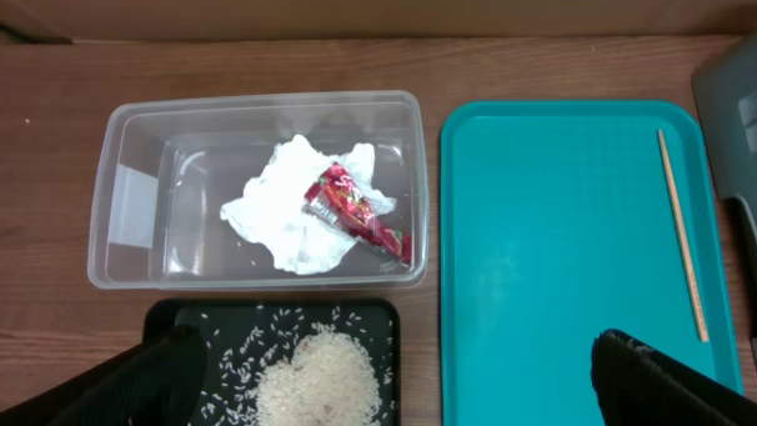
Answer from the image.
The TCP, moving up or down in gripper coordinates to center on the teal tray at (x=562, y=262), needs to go 19.1 cm down.
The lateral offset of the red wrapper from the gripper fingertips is 6.7 cm left.
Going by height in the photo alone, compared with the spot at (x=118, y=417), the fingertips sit higher.
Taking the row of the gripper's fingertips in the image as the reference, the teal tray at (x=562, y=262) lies above it.
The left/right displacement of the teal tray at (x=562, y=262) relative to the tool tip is 18.2 cm right.
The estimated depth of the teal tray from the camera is 45.7 cm.
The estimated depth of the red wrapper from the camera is 42.7 cm.
